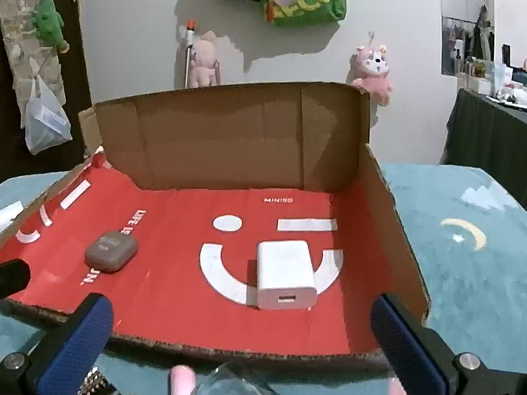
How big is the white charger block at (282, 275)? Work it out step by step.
Real size ≈ 4.4 cm
Edges: (257, 275), (313, 275)
Apparent size = 313 − 257 = 56 px
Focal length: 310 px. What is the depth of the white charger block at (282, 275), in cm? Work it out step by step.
Depth = focal length × real size ÷ apparent size = 310 × 4.4 ÷ 56 = 24.4 cm
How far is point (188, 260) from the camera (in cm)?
29.9
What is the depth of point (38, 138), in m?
1.087
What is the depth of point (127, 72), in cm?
141.5
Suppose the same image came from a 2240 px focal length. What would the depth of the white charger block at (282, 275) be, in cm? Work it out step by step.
Depth = focal length × real size ÷ apparent size = 2240 × 4.4 ÷ 56 = 176.0 cm
